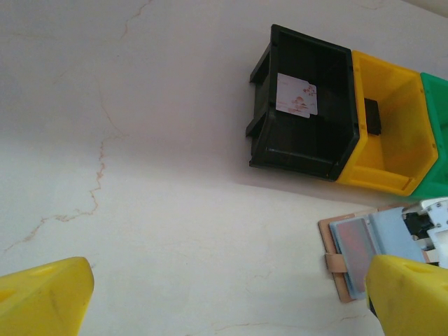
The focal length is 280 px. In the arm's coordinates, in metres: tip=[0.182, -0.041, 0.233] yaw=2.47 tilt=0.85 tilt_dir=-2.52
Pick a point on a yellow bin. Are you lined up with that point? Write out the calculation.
Yellow bin: pixel (390, 161)
Spot straight below the gripper: (167, 271)
Offset right in the picture ≈ 0.322 m
Offset up in the picture ≈ 0.153 m
Picture right, in the arm's axes = (cos(yaw), sin(yaw)) = (cos(2.47), sin(2.47)) = (-0.783, 0.622)
Picture up, in the arm's axes = (-sin(yaw), cos(yaw)) = (-0.622, -0.783)
Move = offset right * picture right + offset up * picture up = 0.322 * (-0.783, 0.622) + 0.153 * (-0.622, -0.783) = (-0.347, 0.080) m
Goal = tip + move = (0.182, -0.041) + (-0.347, 0.080) = (-0.165, 0.039) m
Length of the move = sqrt((-0.347)^2 + 0.080^2) = 0.356 m
Lined up (within 0.02 m)? 0.356 >= 0.02, so no
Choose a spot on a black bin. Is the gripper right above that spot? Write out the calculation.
Black bin: pixel (315, 146)
Spot straight below the gripper: (167, 271)
Offset right in the picture ≈ 0.198 m
Offset up in the picture ≈ 0.167 m
Picture right, in the arm's axes = (cos(yaw), sin(yaw)) = (cos(2.47), sin(2.47)) = (-0.783, 0.622)
Picture up, in the arm's axes = (-sin(yaw), cos(yaw)) = (-0.622, -0.783)
Move = offset right * picture right + offset up * picture up = 0.198 * (-0.783, 0.622) + 0.167 * (-0.622, -0.783) = (-0.259, -0.008) m
Goal = tip + move = (0.182, -0.041) + (-0.259, -0.008) = (-0.077, -0.049) m
Length of the move = sqrt((-0.259)^2 + (-0.008)^2) = 0.259 m
Lined up (within 0.02 m)? 0.259 >= 0.02, so no
